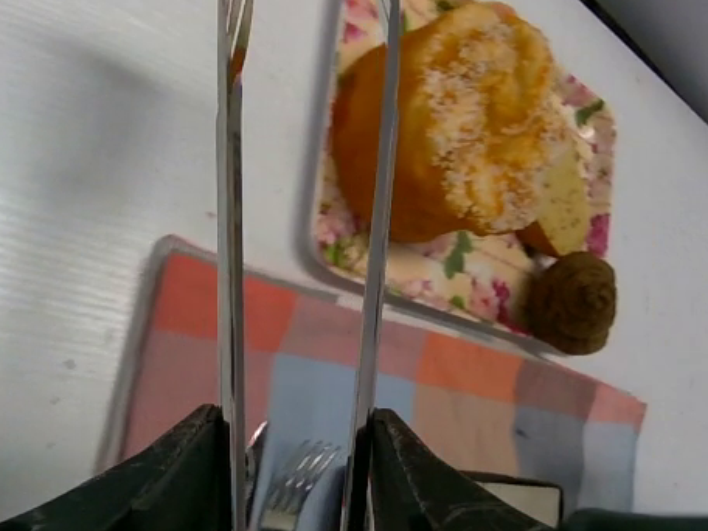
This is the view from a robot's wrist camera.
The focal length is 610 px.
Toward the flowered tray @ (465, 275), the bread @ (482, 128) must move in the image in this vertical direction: down.
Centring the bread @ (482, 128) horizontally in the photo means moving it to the left.
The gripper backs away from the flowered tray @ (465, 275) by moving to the left.
